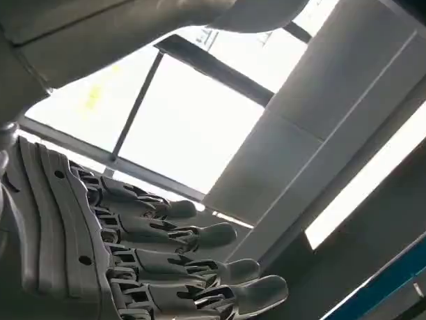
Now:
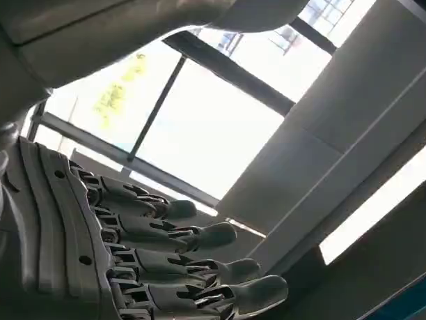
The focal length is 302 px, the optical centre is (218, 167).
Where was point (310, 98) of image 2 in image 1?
[288, 88]
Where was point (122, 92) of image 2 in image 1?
[99, 91]
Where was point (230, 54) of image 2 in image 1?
[208, 48]
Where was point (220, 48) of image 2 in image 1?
[198, 43]
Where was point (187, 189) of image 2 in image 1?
[173, 185]
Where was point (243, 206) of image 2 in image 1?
[229, 199]
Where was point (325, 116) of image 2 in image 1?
[304, 105]
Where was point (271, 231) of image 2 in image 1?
[258, 221]
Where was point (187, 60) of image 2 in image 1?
[165, 55]
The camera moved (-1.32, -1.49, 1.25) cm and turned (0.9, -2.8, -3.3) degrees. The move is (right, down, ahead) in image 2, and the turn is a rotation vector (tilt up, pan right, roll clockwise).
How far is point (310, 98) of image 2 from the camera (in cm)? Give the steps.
Match in image 1: (288, 88)
Lens distortion: small
With the camera's turn undone = (288, 88) rotated by (-0.9, 2.8, 3.3) degrees = (308, 97)
Shift in x = 308 − 310 = -2 px, too small to triangulate
Depth ≈ 321.6 cm
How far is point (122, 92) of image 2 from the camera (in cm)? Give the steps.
Match in image 1: (99, 91)
Lens distortion: small
With the camera's turn undone = (99, 91) rotated by (-0.9, 2.8, 3.3) degrees = (120, 91)
Shift in x = 120 − 122 = -2 px, too small to triangulate
Depth ≈ 333.6 cm
